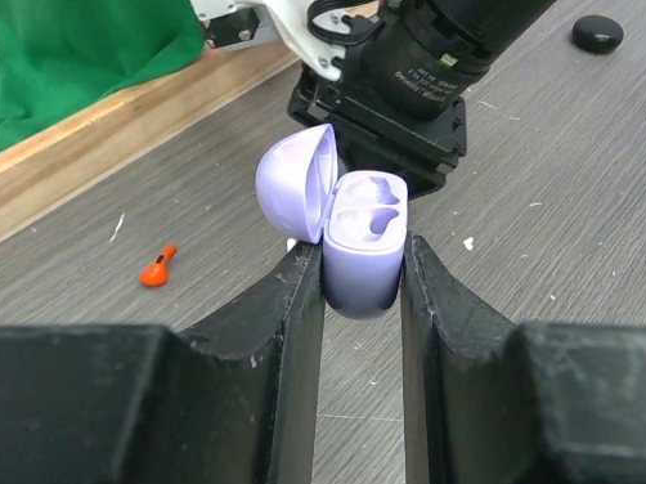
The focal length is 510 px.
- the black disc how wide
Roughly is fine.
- 48 mm
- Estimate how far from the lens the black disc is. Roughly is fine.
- 495 mm
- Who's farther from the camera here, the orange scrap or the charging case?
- the orange scrap
